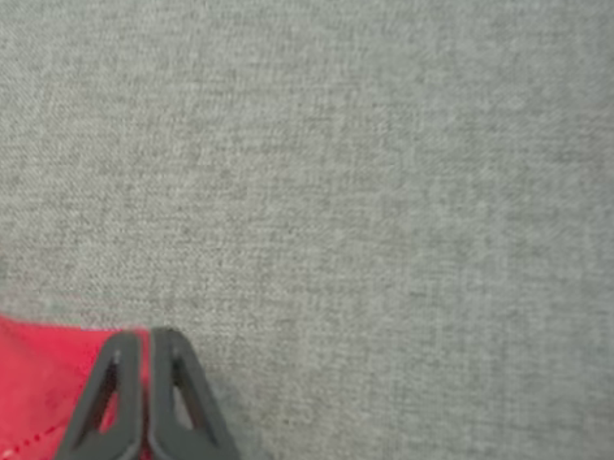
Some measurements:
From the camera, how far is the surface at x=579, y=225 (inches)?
4.8 in
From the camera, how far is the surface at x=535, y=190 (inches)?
5.0 in
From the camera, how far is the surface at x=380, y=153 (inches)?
5.2 in
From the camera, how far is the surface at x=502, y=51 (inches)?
5.5 in
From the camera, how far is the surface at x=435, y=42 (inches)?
5.6 in
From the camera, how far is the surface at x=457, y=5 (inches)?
5.8 in
